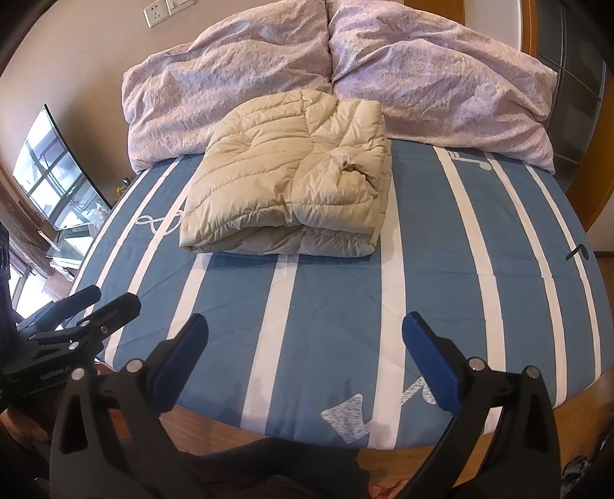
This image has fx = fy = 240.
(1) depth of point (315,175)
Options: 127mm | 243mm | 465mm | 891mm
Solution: 243mm
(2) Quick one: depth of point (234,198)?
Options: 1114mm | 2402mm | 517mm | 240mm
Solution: 240mm
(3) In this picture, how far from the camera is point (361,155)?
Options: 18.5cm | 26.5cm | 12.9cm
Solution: 26.5cm
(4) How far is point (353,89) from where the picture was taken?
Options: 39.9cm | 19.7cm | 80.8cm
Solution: 39.9cm
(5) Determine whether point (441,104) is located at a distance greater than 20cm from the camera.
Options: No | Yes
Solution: Yes
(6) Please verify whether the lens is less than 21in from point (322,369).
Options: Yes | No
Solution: Yes
